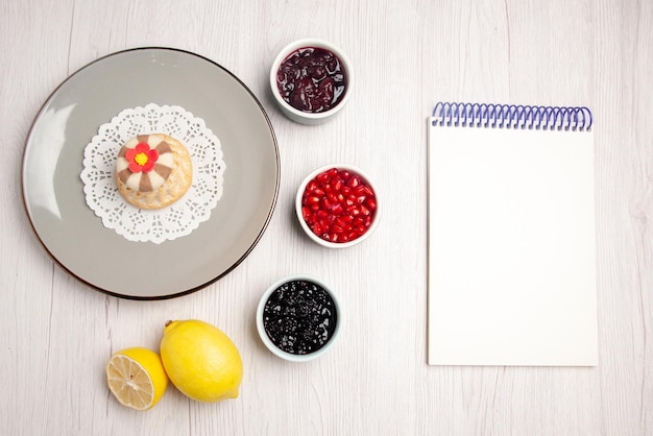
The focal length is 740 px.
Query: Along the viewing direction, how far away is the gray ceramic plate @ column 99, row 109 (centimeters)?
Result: 61.9 cm
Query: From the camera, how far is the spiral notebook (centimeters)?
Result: 64.9 cm
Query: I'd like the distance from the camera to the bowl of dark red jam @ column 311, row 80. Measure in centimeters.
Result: 61.9 cm
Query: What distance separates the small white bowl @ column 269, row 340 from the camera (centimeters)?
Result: 59.9 cm
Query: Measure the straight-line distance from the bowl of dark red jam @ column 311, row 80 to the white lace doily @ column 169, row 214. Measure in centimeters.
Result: 16.2 cm
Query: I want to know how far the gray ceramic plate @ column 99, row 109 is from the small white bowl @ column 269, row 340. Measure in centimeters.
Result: 23.9 cm
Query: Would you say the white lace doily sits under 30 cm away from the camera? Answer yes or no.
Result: no
